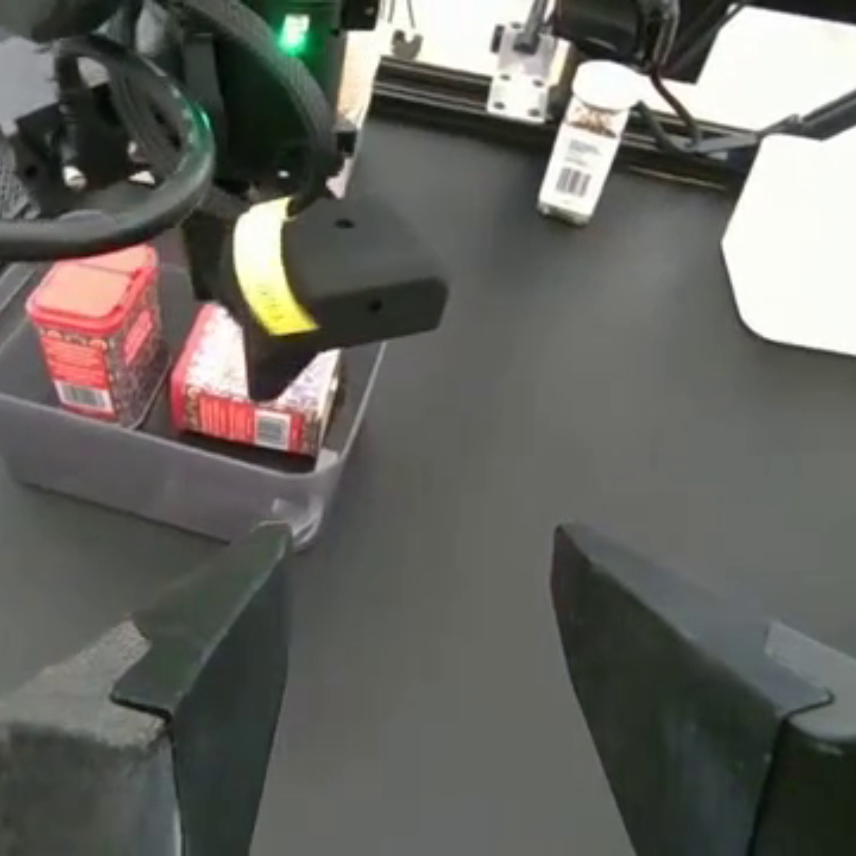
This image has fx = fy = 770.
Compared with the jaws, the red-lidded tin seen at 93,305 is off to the left.
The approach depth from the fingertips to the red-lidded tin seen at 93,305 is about 27.5 cm.
